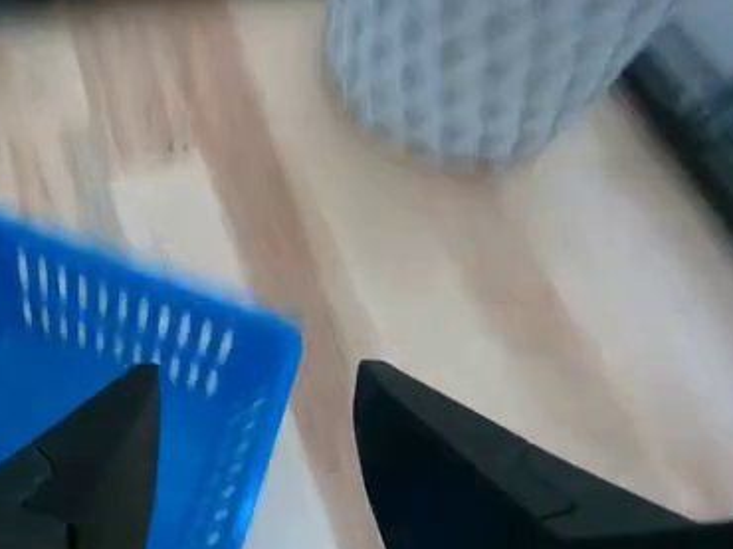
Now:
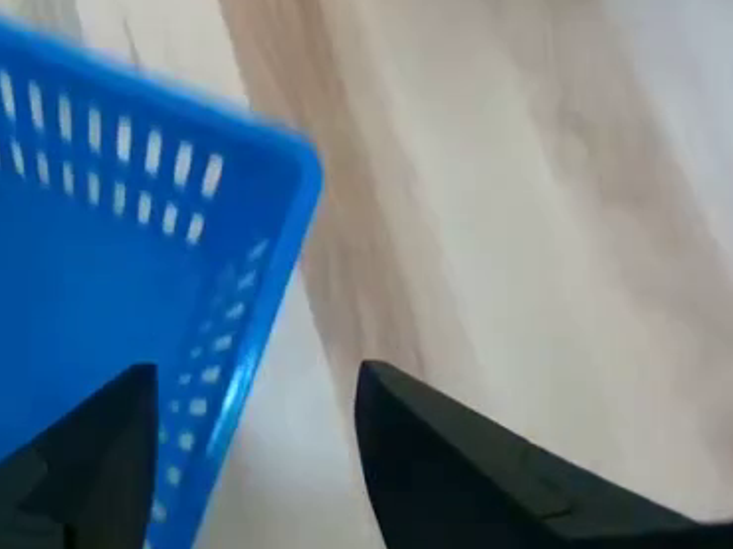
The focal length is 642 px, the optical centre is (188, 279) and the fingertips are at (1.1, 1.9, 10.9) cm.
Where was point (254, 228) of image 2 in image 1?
[256, 382]
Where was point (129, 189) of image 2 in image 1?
[163, 354]
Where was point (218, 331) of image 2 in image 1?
[232, 460]
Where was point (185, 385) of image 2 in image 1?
[208, 507]
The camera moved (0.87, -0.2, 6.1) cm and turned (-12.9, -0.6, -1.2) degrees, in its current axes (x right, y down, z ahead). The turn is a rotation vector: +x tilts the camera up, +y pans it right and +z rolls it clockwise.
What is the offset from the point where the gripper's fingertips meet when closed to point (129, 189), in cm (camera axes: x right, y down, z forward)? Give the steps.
Same point in image 1: (163, 354)
Lens distortion: small
Without the rotation = (163, 354) rotated by (12.9, 0.6, 1.2) degrees = (170, 208)
Shift in x = 170 - 129 = 41 px
Pixels from centre = 170 - 188 = -18 px
Depth = (focal length * move right - pixels from centre * move ahead) / shift = (642 * 0.87 - (-18) * 6.1) / 41 = (558.54 - (-109.8)) / 41 = 668.34 / 41 = 16.3 cm
Right of the camera = (x - centre x) * depth / focal length = (129 - 188) * 16.3 / 642 = -1.5 cm
Down from the camera = (y - centre y) * depth / focal length = (189 - 279) * 16.3 / 642 = -2.3 cm
From the fingertips = (right, down, depth) - fingertips = (-1.5, -2.3, 16.3) - (1.1, 1.9, 10.9) = (-2.6, -4.2, 5.4) cm
Between the fingers? no
